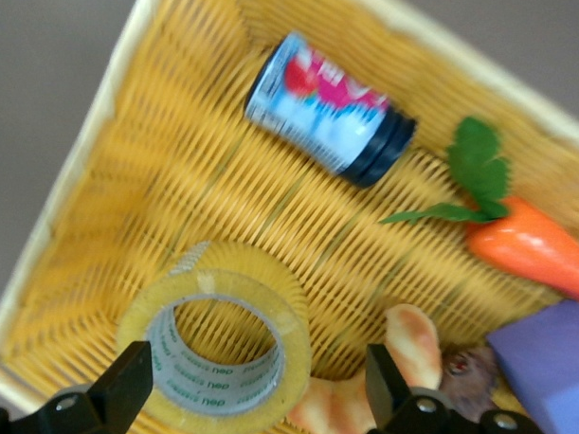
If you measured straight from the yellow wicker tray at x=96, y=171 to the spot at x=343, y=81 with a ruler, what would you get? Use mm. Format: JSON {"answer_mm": 133}
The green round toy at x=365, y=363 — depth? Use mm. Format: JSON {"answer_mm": null}
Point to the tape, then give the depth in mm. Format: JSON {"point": [296, 343], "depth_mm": 204}
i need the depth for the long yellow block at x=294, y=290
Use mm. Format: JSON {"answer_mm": null}
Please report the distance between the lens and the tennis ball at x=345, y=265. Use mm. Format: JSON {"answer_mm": null}
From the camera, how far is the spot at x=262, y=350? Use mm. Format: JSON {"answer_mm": 262}
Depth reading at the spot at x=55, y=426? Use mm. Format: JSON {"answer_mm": 95}
